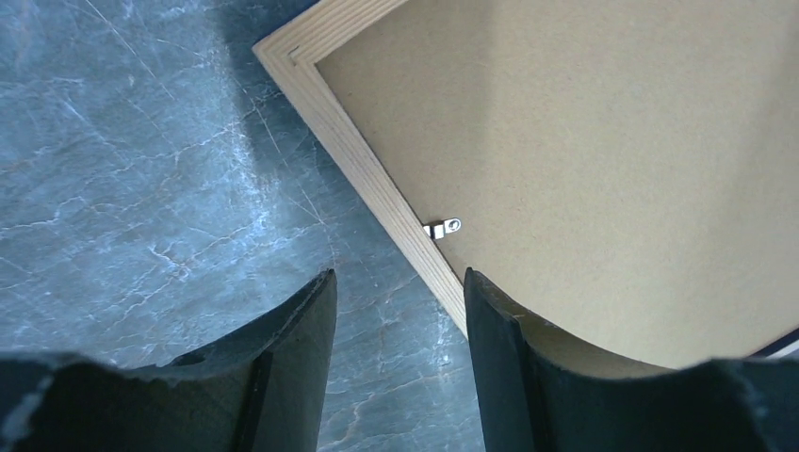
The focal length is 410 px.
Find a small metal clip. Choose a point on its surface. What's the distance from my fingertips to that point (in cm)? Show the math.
Where the fingertips would meet: pixel (400, 278), depth ≈ 14.9 cm
Small metal clip: pixel (448, 226), depth ≈ 21.4 cm
Ahead = object depth − fingertip depth = 21.4 − 14.9 = 6.5 cm
Right of the fingertips ≈ 2.4 cm
Down from the fingertips ≈ -1.9 cm
Straight-line distance = √(ahead² + right² + down²) = √(6.5² + 2.4² + (-1.9)²) = 7.2 cm
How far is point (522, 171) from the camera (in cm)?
20.8
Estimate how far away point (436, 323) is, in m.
0.255
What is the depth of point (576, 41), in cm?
18.0
